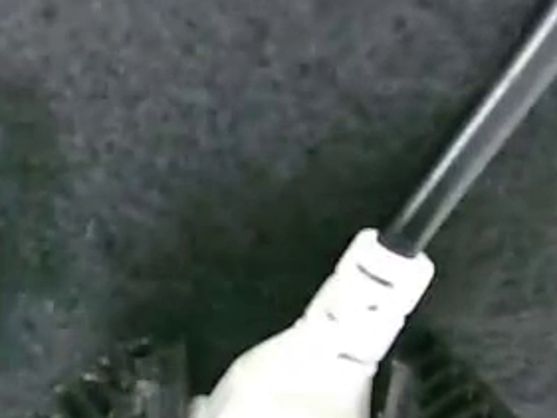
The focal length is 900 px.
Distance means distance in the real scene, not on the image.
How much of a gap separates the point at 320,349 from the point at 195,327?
1.5cm

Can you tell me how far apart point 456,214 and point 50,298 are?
1.79 inches

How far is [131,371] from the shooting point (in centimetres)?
10.4

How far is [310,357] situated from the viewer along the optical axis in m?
0.105

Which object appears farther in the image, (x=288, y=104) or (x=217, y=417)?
(x=217, y=417)

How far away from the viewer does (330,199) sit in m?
0.095

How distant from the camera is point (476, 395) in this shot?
10.5 centimetres

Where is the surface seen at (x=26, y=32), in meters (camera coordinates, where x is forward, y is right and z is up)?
(0.078, -0.022, 0.015)

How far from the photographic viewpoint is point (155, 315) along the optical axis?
0.341 ft

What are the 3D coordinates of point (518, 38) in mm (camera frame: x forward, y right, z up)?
(83, 22, 15)

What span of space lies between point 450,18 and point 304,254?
0.103ft

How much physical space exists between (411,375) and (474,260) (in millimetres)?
16

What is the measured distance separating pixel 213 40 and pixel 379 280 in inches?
1.33

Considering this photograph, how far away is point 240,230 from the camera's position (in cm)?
9.7

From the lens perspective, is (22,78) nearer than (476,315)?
Yes

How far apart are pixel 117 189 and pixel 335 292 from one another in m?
0.027

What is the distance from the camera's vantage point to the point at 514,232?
0.318 ft

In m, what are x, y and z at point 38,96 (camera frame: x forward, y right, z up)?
(0.082, -0.022, 0.010)

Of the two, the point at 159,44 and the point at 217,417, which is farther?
the point at 217,417

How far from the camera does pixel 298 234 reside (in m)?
0.098

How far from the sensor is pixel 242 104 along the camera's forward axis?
0.085m
